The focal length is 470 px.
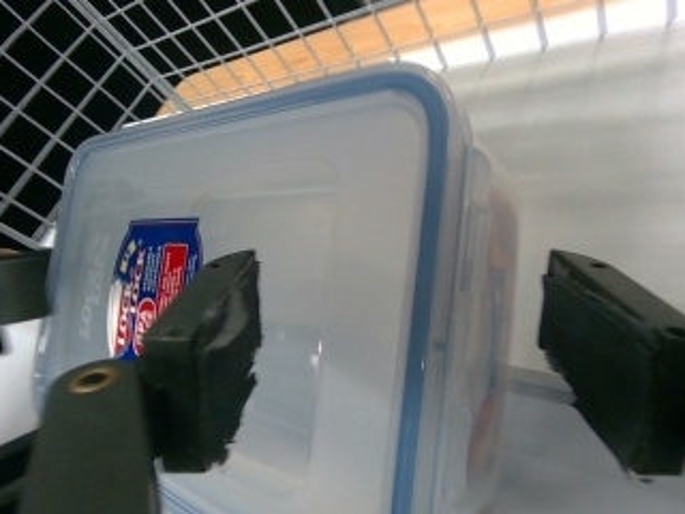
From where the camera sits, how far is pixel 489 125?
0.705ft

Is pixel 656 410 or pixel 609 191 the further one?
pixel 609 191

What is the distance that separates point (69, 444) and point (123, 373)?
1.3 cm

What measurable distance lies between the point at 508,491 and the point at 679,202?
0.11 meters

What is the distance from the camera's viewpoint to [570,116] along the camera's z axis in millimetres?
193

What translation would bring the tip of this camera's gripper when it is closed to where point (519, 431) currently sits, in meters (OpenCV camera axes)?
(0.045, 0.052, 0.040)

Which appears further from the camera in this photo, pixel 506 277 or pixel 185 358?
pixel 506 277

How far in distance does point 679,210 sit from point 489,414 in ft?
0.30

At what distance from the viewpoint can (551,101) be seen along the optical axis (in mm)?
202

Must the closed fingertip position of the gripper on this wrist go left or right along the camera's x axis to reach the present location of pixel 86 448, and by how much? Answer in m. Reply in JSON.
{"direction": "left", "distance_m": 0.044}

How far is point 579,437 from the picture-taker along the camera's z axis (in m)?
0.14

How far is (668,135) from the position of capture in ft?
0.54

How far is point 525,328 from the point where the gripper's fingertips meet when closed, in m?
0.07

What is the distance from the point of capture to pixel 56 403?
65mm

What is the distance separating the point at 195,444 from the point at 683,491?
113 mm

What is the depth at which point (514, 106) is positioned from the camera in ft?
0.70

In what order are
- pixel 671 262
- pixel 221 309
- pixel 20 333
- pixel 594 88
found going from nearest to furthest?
pixel 221 309 → pixel 671 262 → pixel 594 88 → pixel 20 333

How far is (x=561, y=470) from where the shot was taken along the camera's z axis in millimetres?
140

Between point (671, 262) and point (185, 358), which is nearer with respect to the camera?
point (185, 358)

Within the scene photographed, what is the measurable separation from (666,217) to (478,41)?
0.14 metres

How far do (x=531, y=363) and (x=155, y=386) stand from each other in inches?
4.79

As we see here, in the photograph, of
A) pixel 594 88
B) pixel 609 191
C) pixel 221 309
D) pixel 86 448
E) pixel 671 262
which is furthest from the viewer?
pixel 594 88

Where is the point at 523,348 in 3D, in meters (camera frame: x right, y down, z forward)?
(0.061, 0.031, 0.155)

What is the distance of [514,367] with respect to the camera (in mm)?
155

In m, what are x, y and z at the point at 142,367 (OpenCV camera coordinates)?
(-0.029, 0.016, 0.070)

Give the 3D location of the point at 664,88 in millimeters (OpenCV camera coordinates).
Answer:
(126, -66, 175)

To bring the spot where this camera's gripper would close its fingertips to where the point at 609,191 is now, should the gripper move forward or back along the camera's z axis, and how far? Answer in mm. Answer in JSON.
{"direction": "forward", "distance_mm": 53}
